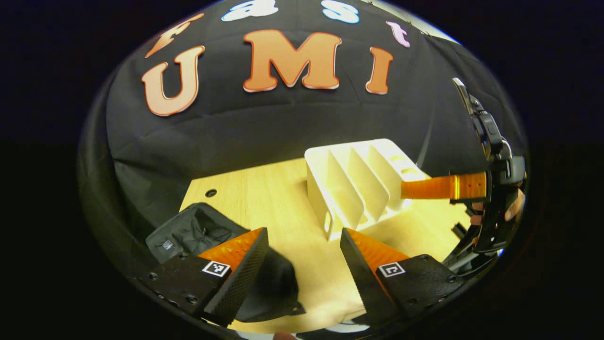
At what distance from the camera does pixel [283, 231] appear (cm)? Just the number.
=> 41.0
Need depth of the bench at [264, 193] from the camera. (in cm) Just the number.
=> 55.3
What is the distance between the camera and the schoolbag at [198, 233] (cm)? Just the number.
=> 31.8
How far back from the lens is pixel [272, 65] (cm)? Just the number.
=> 39.2
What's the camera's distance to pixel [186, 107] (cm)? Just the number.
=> 39.7
